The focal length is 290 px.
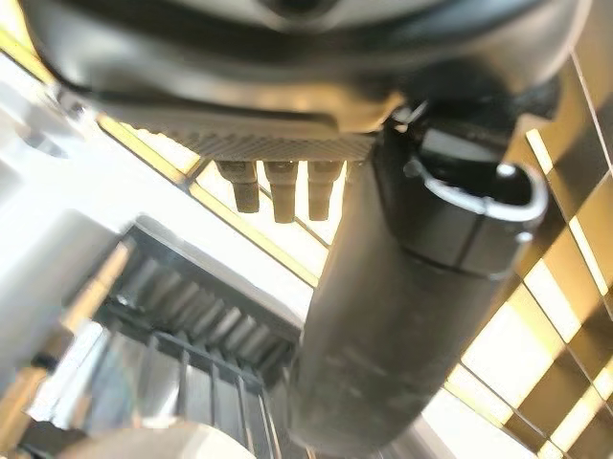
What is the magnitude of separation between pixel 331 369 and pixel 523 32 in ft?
0.26

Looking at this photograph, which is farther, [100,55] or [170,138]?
[170,138]

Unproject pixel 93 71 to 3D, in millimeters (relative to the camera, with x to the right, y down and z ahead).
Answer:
(-37, -28, 47)

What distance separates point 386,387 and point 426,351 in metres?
0.01

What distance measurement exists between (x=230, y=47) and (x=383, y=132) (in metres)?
0.03

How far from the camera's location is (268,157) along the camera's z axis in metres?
0.08

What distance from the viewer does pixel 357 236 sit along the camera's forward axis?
2.57 inches

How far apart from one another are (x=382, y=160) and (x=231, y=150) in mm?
38

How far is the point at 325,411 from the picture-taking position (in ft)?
0.28

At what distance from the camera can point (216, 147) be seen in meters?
0.07

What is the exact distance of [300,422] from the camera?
92mm

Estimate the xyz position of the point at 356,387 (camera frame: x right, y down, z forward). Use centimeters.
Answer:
(1.0, 3.9, 7.6)

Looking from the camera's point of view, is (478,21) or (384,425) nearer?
(478,21)

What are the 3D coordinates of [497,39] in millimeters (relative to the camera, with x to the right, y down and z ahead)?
(27, -30, 43)

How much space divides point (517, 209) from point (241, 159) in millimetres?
65

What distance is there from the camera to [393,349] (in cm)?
6.8

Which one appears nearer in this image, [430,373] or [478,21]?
[478,21]

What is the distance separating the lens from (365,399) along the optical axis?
3.02 inches

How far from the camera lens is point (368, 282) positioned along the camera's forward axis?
6.4cm

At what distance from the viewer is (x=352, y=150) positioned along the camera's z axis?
0.07 meters

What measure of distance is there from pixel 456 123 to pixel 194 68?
0.150 feet
